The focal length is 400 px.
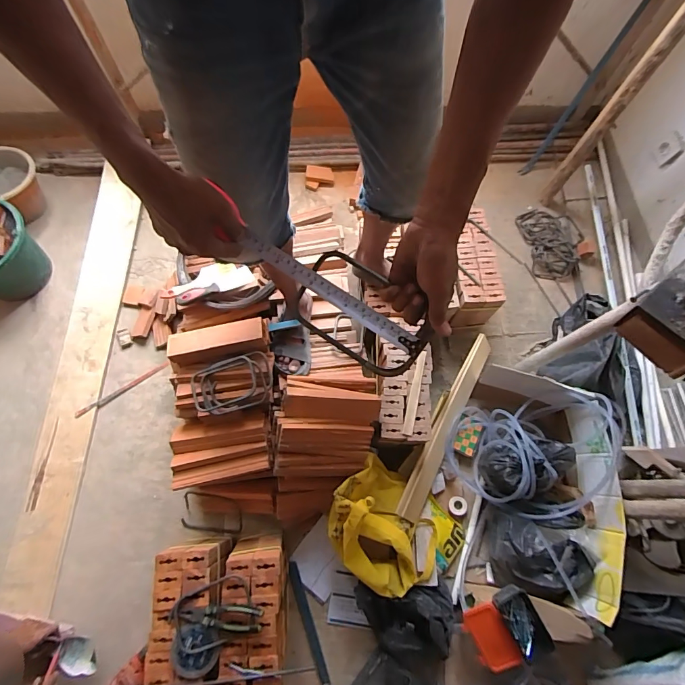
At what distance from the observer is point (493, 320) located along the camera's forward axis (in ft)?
4.581

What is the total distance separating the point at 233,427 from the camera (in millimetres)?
990

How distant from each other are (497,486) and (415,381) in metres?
0.364

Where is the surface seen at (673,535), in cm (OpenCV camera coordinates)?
(87.7, 50.9, 105.8)

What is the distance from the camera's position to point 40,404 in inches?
48.49

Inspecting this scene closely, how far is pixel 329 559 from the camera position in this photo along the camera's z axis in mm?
1142

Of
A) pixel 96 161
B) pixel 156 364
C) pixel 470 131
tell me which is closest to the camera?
pixel 470 131

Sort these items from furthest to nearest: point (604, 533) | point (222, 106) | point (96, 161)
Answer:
point (96, 161)
point (604, 533)
point (222, 106)

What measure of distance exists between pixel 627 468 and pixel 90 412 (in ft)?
5.224

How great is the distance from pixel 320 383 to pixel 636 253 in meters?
1.289

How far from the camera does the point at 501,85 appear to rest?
1.173ft

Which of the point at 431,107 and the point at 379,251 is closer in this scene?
the point at 431,107

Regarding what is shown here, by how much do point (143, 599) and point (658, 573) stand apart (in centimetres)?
136.5

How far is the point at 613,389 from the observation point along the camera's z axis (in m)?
1.209

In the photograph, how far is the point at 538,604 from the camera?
37.65 inches

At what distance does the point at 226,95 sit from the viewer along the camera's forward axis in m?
0.489

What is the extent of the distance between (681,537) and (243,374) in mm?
1205

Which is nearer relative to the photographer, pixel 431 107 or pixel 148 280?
pixel 431 107

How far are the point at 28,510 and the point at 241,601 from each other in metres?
0.714

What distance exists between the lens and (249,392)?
0.923 m

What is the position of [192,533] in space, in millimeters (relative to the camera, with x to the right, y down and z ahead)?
(-430, 546, 1147)

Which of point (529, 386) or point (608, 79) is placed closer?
point (529, 386)

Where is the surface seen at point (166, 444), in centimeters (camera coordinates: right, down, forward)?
(-54.2, 31.3, 122.5)
